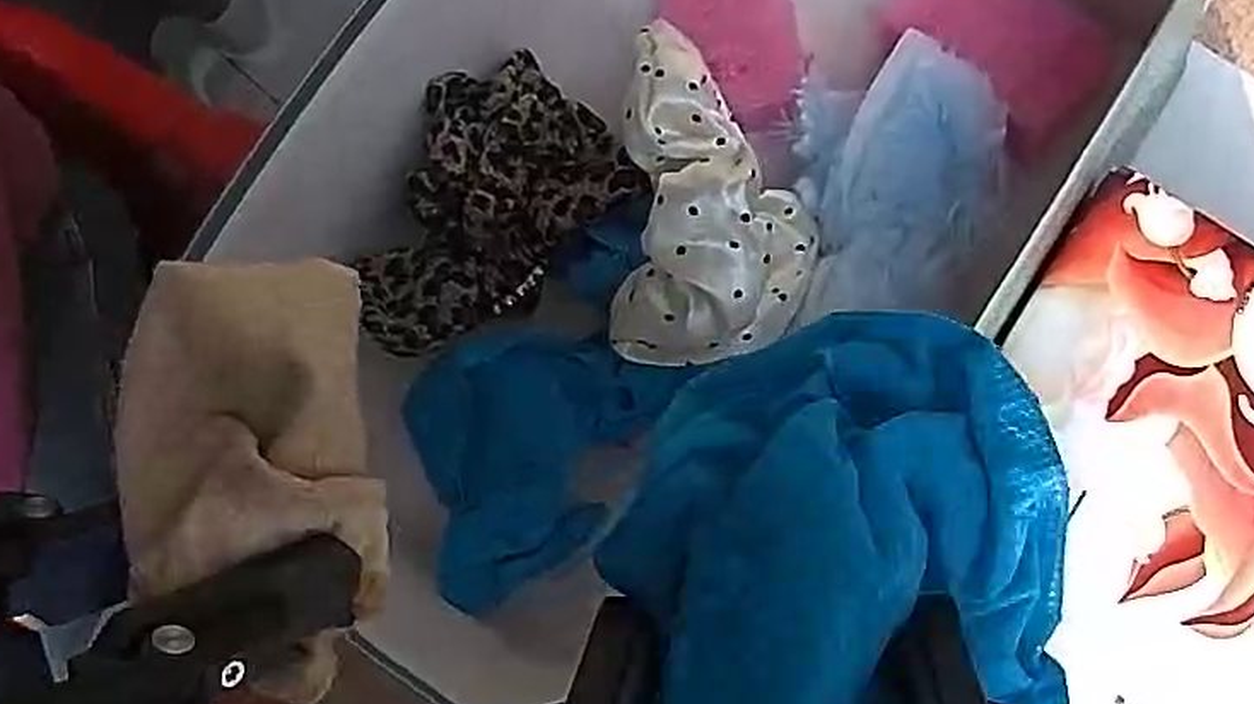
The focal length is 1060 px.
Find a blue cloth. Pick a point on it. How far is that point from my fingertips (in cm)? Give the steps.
Where the fingertips would meet: pixel (787, 647), depth ≈ 12.9 cm
Blue cloth: pixel (508, 410), depth ≈ 30.8 cm
Ahead = object depth - fingertip depth = 30.8 - 12.9 = 17.9 cm
Right of the fingertips ≈ -8.2 cm
Down from the fingertips ≈ -2.0 cm
Straight-line distance = √(ahead² + right² + down²) = √(17.9² + (-8.2)² + (-2.0)²) = 19.8 cm
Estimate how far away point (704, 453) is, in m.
0.124
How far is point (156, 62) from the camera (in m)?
1.057
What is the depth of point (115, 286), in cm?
58.7
